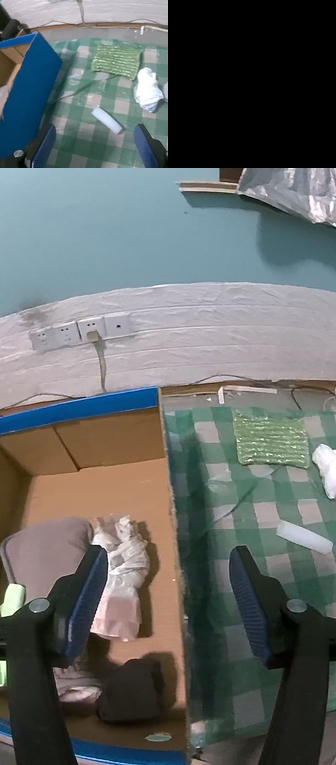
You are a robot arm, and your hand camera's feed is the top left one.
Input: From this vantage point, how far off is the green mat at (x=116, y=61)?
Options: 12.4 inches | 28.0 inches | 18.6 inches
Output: 12.4 inches
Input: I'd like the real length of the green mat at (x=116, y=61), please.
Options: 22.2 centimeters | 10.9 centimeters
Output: 10.9 centimeters
